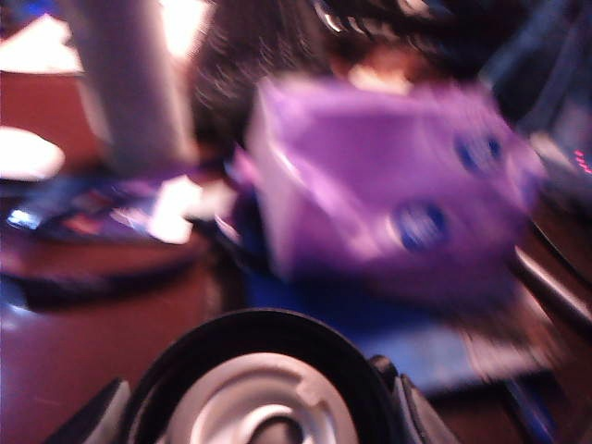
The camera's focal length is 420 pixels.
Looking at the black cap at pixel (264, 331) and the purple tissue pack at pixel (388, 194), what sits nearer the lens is the black cap.
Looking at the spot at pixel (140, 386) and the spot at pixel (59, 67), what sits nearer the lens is the spot at pixel (140, 386).
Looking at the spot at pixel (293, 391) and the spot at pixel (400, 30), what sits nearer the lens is the spot at pixel (293, 391).
